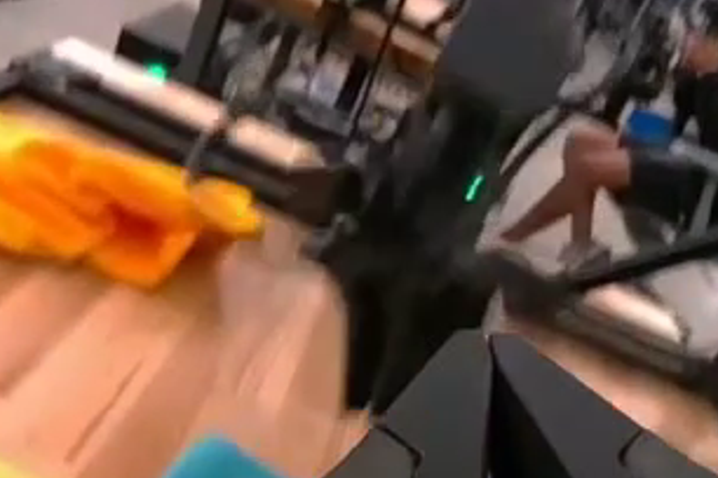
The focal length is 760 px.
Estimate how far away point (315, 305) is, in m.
0.597
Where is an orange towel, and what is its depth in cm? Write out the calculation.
Location: (31, 193)
Opposite edges: (25, 253), (73, 136)
Apparent size = √((73 - 25)² + (253 - 136)²) = 126 px
True size ≈ 8.4 cm
Depth = focal length × true size / apparent size = 760 × 8.4 / 126 = 50.7 cm
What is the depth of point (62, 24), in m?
3.058
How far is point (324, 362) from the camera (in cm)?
54.0
